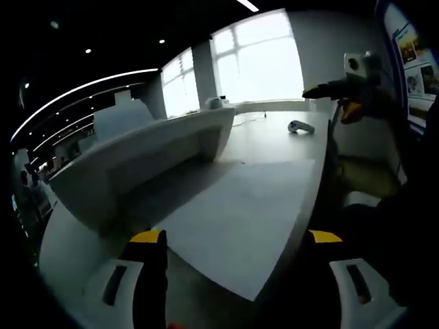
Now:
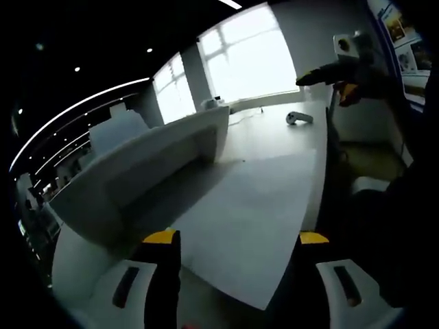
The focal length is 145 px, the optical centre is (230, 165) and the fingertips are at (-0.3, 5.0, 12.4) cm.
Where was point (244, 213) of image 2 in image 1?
[239, 212]
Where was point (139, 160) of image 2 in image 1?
[142, 150]
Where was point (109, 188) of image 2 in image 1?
[109, 176]
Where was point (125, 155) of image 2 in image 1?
[129, 144]
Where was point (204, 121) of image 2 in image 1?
[210, 120]
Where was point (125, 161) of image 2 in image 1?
[128, 150]
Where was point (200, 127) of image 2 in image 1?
[205, 125]
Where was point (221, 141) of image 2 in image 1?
[223, 141]
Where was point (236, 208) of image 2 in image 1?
[232, 207]
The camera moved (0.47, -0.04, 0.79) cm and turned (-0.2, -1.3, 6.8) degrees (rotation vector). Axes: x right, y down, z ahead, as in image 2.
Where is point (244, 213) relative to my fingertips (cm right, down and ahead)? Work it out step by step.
Same point in image 1: (239, 212)
Lens distortion: small
Corrected for the turn = (239, 212) rotated by (0.2, 1.3, -6.8) degrees = (248, 210)
Shift in x = 248 − 244 = 4 px, too small to triangulate
Depth ≈ 14.8 cm
Right of the camera = (x − centre x) × depth / focal length = (244 − 230) × 14.8 / 145 = 1.4 cm
Down from the camera = (y − centre y) × depth / focal length = (213 − 165) × 14.8 / 145 = 4.9 cm
Offset = (right, down, depth) − fingertips = (1.4, 4.9, 14.8) − (-0.3, 5.0, 12.4) = (1.7, -0.1, 2.4) cm
Between the fingers? no
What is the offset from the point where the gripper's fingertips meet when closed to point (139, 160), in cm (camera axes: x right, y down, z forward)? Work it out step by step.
Same point in image 1: (142, 150)
Lens distortion: too large to triangulate
Depth ≈ 17.7 cm
Right of the camera ≈ -12.9 cm
Down from the camera ≈ -0.8 cm
Offset = (right, down, depth) − fingertips = (-12.9, -0.8, 17.7) − (-0.3, 5.0, 12.4) = (-12.6, -5.8, 5.3) cm
Between the fingers? no
